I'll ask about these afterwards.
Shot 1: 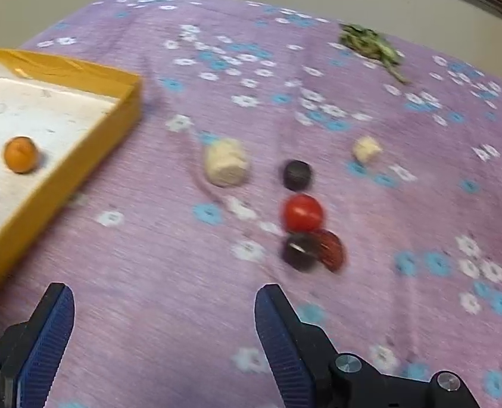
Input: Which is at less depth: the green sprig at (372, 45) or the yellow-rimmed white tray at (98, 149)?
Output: The yellow-rimmed white tray.
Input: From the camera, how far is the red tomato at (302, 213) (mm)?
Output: 251 mm.
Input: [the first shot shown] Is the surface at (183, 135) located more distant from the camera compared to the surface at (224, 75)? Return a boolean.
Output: False
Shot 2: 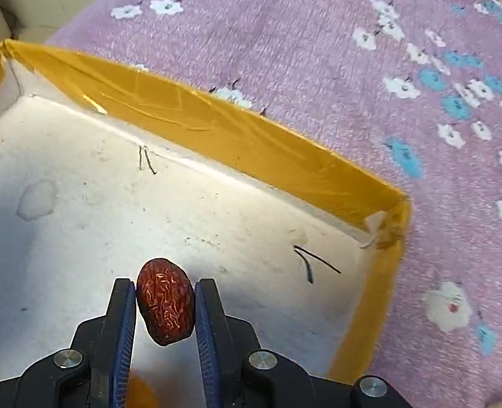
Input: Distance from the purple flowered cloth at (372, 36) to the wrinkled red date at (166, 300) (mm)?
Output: 243 mm.
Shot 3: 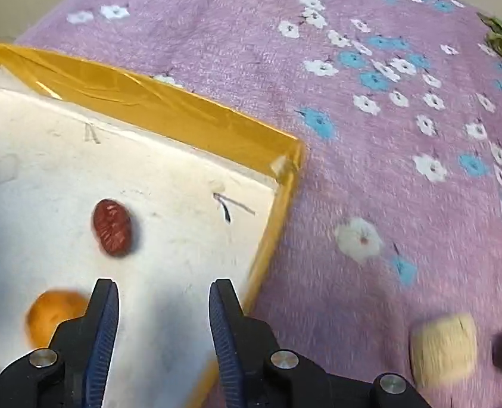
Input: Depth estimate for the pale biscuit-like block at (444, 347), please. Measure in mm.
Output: 136 mm.
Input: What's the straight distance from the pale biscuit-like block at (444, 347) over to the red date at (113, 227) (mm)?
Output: 161 mm.
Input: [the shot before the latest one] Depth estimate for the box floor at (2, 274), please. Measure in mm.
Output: 137 mm.
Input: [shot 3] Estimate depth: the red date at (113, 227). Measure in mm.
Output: 159 mm.
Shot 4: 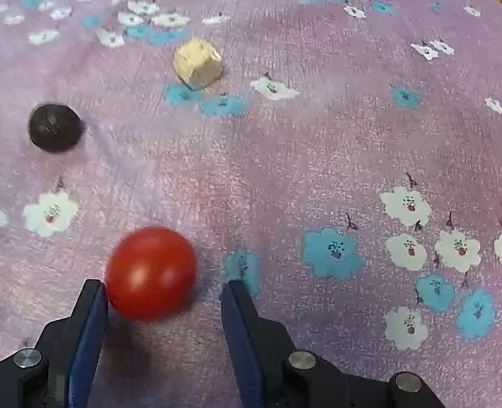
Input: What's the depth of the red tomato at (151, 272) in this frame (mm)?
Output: 107 mm.
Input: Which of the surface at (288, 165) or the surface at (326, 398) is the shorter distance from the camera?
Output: The surface at (326, 398).
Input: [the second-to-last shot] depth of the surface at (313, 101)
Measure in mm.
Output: 242 mm.
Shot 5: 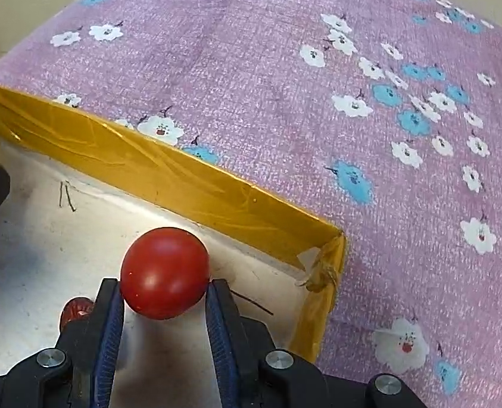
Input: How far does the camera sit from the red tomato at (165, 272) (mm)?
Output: 107 mm.
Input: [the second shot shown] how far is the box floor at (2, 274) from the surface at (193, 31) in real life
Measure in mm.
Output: 205 mm.
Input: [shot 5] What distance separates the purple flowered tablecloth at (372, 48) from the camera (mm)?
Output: 262 mm.
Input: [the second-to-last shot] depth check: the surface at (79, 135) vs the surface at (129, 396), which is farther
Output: The surface at (79, 135).
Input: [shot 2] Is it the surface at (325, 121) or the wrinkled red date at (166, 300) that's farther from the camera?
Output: The surface at (325, 121).
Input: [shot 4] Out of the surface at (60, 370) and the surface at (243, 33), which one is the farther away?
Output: The surface at (243, 33).
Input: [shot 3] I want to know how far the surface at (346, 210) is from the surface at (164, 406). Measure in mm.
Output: 132 mm.
